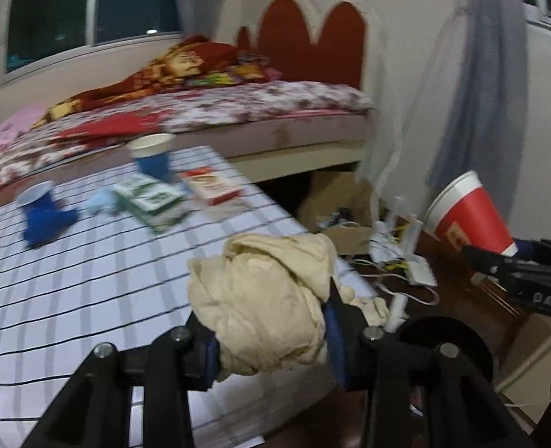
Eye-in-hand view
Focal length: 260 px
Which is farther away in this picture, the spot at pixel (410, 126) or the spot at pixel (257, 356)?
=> The spot at pixel (410, 126).
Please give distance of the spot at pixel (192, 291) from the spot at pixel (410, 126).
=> 1.016 metres.
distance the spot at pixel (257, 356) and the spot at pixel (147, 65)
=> 1.988 metres.
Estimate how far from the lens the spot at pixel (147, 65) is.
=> 1.434 metres.
